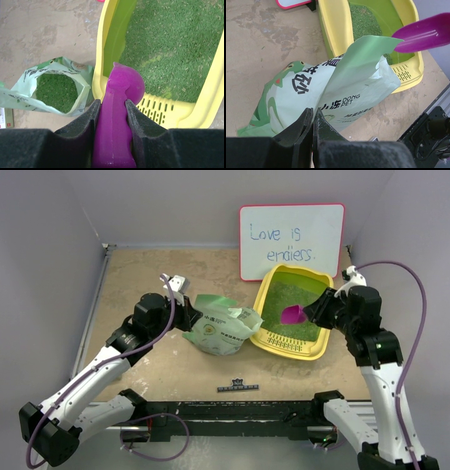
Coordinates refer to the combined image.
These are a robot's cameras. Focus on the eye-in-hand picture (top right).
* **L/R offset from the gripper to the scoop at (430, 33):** right by 22cm
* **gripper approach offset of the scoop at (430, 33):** 18cm
